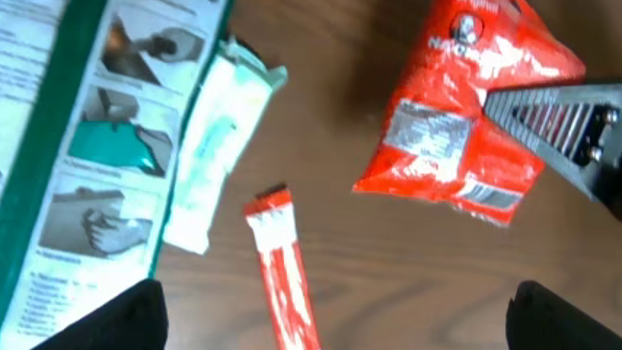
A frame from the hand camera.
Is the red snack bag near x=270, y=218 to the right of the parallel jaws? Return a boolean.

false

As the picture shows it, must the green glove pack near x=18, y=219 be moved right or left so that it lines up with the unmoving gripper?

right

